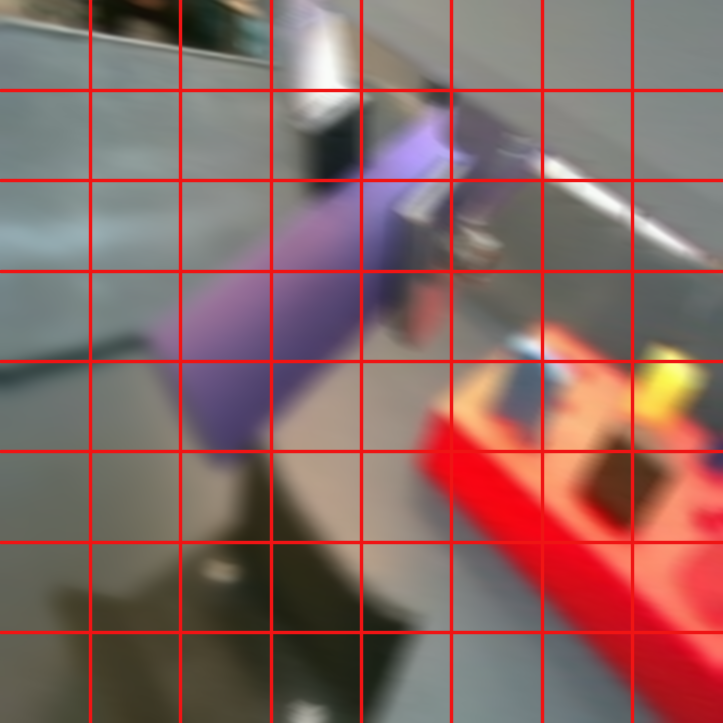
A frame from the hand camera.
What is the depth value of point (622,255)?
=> 49.3 cm
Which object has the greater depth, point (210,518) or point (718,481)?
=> point (718,481)
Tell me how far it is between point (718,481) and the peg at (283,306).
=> 43.1 cm
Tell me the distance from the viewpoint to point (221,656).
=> 22.4 cm
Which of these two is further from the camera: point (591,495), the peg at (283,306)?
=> point (591,495)
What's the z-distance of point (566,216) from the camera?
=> 52.5 cm
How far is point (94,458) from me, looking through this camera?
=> 28.9 cm
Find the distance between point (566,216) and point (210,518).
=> 47.1 cm
